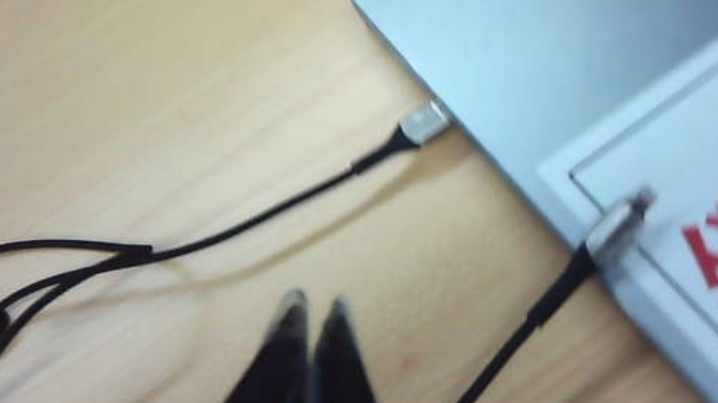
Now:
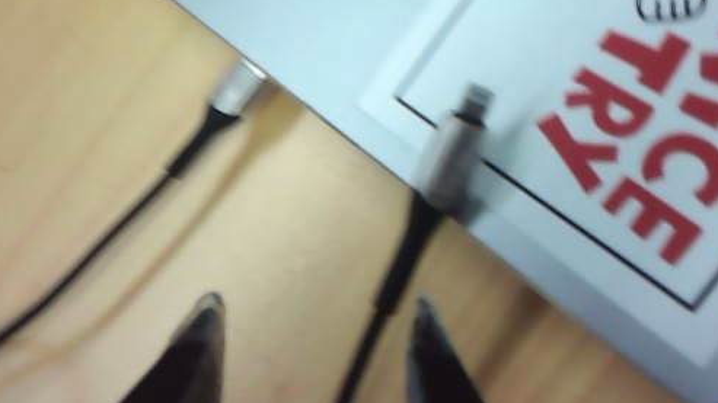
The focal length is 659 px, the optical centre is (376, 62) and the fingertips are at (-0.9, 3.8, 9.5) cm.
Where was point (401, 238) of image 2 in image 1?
[557, 279]
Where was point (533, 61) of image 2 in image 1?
[687, 184]
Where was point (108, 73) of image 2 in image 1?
[297, 72]
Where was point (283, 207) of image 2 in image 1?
[435, 225]
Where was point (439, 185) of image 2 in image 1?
[602, 250]
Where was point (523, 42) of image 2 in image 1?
[681, 168]
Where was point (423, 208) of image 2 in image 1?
[584, 263]
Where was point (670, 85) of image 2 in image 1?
out of view
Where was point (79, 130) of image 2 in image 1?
[262, 109]
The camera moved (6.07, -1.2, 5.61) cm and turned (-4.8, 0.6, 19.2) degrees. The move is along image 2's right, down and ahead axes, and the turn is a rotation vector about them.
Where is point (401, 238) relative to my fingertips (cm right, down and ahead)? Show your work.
Same point in image 1: (557, 279)
Lens distortion: small
Corrected for the turn = (557, 279) rotated by (4.8, -0.6, -19.2) degrees = (597, 152)
Parallax in x = 597 - 401 = 196 px
Pixels from centre = 597 - 376 = 221 px
Depth = (focal length * move right - pixels from centre * move ahead) / parallax = (659 * 6.07 - 221 * 5.61) / 196 = (4000.13 - 1239.81) / 196 = 2760.32 / 196 = 14.1 cm
Right of the camera = (x - centre x) * depth / focal length = (401 - 376) * 14.1 / 659 = 0.5 cm
Down from the camera = (y - centre y) * depth / focal length = (238 - 62) * 14.1 / 659 = 3.8 cm
From the fingertips = (right, down, depth) - fingertips = (0.5, 3.8, 14.1) - (-0.9, 3.8, 9.5) = (1.4, 0.0, 4.6) cm
Would the fingertips close on that exact spot? no
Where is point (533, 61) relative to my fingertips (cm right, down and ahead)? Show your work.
Same point in image 1: (687, 184)
Lens distortion: small
Corrected for the turn = (687, 184) rotated by (4.8, -0.6, -19.2) degrees = (691, 22)
Parallax in x = 691 - 533 = 158 px
Pixels from centre = 691 - 376 = 315 px
Depth = (focal length * move right - pixels from centre * move ahead) / parallax = (659 * 6.07 - 315 * 5.61) / 158 = (4000.13 - 1767.15) / 158 = 2232.98 / 158 = 14.1 cm
Right of the camera = (x - centre x) * depth / focal length = (533 - 376) * 14.1 / 659 = 3.4 cm
Down from the camera = (y - centre y) * depth / focal length = (61 - 62) * 14.1 / 659 = 0.0 cm
From the fingertips = (right, down, depth) - fingertips = (3.4, 0.0, 14.1) - (-0.9, 3.8, 9.5) = (4.3, -3.8, 4.6) cm
Would the fingertips close on that exact spot? no
